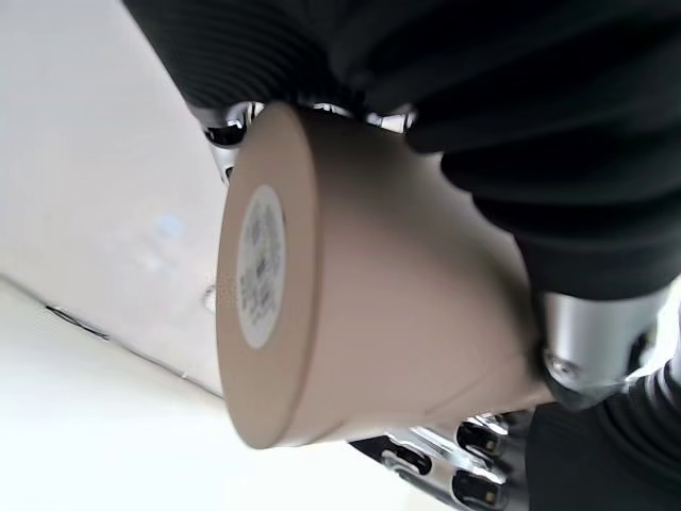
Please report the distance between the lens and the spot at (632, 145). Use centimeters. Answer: Close to 4.6 centimeters.
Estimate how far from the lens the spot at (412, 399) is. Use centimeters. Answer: Its depth is about 7.6 centimeters.
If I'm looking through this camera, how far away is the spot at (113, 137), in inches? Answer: It's about 23.4 inches away.
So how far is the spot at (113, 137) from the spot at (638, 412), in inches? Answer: It's about 30.2 inches.
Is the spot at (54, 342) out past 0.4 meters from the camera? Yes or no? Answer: Yes
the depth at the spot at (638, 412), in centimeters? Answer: About 13.2 centimeters.
